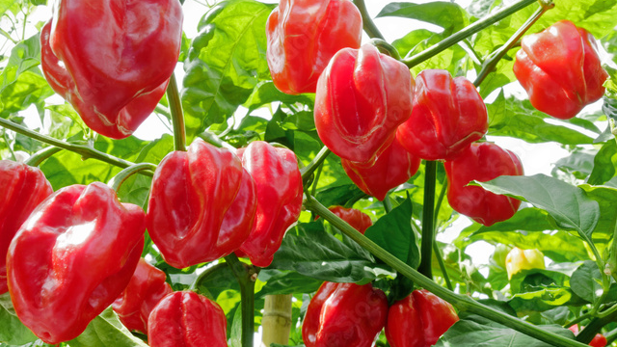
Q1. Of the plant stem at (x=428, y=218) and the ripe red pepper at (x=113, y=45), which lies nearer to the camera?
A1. The ripe red pepper.

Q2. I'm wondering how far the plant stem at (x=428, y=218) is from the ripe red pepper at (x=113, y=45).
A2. 16.9 centimetres.

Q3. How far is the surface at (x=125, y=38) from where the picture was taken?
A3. 27.2 centimetres.

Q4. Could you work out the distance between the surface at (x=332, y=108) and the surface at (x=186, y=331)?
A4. 8.7 centimetres.

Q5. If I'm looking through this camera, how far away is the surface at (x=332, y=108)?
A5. 30.9 centimetres.

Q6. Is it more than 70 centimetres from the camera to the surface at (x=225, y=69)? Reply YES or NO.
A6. NO.

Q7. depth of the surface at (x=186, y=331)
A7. 31.5 centimetres.

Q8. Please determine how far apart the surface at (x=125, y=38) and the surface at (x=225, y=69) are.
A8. 10.1 centimetres.

